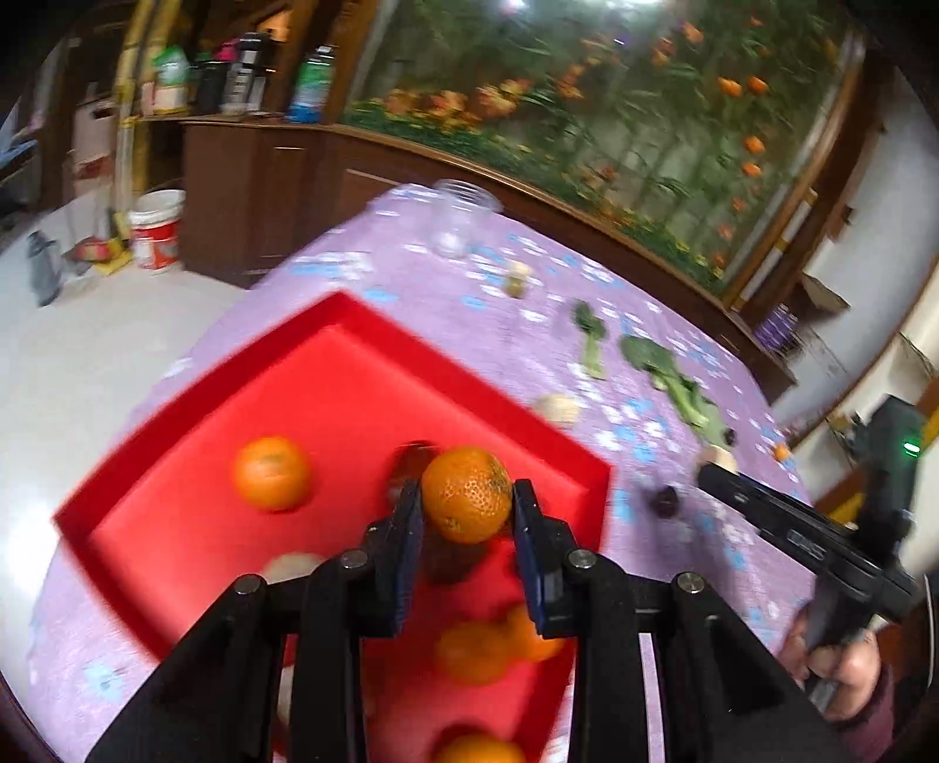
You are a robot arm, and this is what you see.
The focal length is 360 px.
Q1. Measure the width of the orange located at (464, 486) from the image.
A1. Just about 3.1 centimeters.

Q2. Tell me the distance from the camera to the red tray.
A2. Estimated at 21.7 centimeters.

